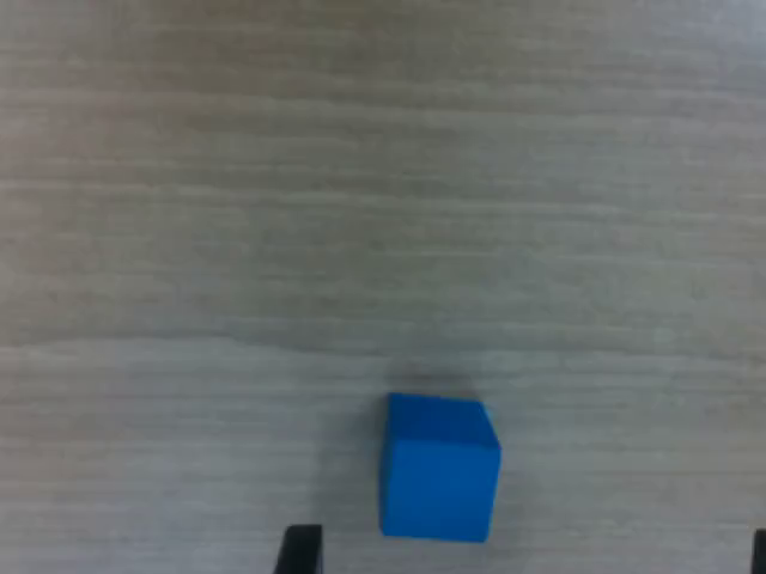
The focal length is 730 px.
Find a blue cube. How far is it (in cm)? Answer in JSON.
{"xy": [439, 465], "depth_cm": 16.8}
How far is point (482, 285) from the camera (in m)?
0.183
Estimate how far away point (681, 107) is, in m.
0.172
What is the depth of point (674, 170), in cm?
17.7
